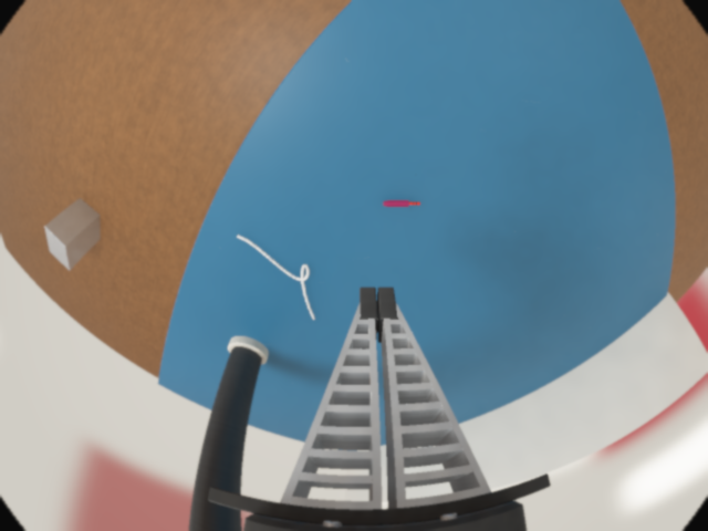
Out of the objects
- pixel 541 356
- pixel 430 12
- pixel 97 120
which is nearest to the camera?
pixel 430 12

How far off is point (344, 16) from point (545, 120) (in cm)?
25.0

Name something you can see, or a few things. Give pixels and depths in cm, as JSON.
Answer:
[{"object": "plug", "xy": [398, 202], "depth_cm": 29.7}]

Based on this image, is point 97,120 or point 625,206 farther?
point 97,120

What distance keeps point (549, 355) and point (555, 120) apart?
59.7 centimetres

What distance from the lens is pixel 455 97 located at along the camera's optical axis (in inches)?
8.71

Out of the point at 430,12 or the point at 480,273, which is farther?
the point at 480,273

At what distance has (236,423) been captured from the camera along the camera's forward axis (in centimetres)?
35.3

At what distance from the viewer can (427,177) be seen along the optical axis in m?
0.282

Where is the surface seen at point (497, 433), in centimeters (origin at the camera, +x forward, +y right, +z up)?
(71.3, 51.7, -60.5)

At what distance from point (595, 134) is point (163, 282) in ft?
7.613

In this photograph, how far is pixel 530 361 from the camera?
54.8 centimetres

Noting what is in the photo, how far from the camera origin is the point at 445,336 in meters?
0.470

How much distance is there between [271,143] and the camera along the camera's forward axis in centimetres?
26.2

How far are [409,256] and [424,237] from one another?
3.5cm

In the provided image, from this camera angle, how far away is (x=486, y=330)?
0.458m

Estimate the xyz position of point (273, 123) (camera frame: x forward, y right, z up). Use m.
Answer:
(0.248, -0.087, 0.155)

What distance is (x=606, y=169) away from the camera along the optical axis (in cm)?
23.7
